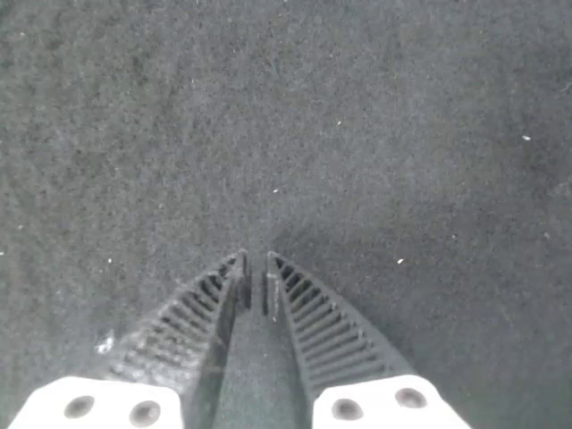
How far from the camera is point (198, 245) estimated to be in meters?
0.137

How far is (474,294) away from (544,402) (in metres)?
0.038

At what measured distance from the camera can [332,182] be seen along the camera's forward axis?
137 millimetres

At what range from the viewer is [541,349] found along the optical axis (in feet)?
0.408

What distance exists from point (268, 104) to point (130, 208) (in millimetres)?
59

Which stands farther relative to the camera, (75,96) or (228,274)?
(75,96)

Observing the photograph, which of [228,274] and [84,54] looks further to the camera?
[84,54]

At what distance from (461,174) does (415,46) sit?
0.046 metres

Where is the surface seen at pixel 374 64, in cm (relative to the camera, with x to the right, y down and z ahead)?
(3.2, -4.9, 13.8)

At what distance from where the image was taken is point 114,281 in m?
0.137

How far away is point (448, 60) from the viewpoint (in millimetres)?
138

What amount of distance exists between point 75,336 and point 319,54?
125 mm

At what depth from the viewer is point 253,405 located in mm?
128

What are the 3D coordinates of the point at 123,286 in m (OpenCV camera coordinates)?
(-0.053, 0.026, 0.136)

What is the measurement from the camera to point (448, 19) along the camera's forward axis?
0.138 m

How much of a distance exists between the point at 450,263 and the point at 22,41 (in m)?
0.165

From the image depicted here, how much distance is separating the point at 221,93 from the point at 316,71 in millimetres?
34

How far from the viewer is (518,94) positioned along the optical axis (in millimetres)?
136

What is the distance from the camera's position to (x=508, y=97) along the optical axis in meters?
0.136

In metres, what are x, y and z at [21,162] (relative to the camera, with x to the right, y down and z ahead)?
(-0.090, -0.016, 0.142)
